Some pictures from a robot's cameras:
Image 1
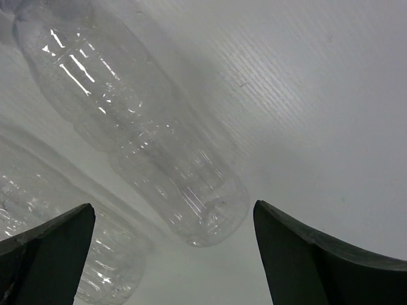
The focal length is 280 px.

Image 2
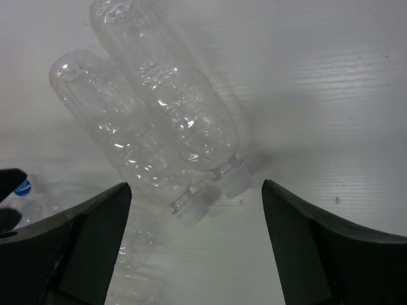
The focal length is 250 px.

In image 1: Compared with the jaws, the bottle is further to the left in the image.
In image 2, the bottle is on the left.
